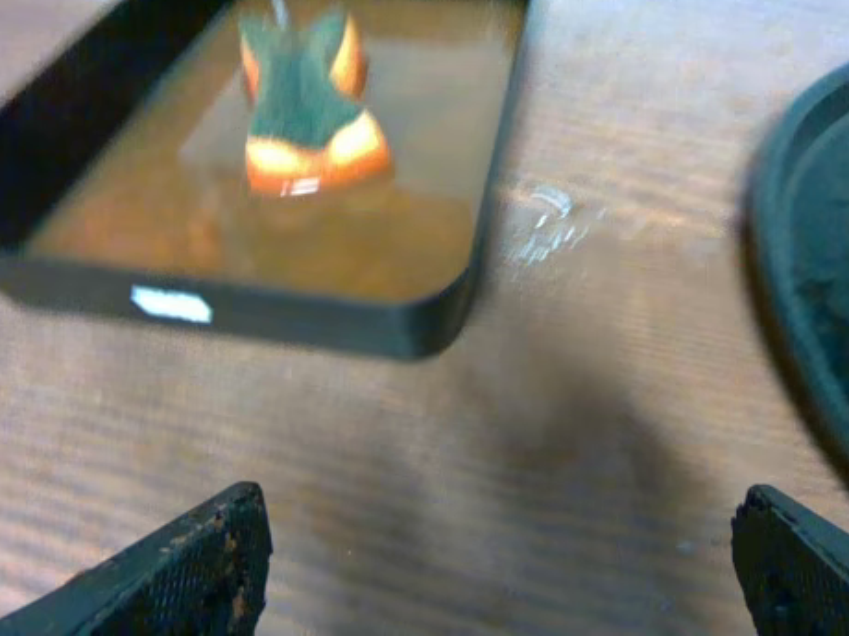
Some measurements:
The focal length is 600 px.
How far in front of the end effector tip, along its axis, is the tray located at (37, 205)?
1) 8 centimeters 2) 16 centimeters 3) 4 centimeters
2
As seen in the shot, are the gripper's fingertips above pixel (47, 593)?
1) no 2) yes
2
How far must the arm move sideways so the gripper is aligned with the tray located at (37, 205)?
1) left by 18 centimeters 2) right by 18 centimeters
1
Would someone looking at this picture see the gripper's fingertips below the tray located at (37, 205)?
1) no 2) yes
2
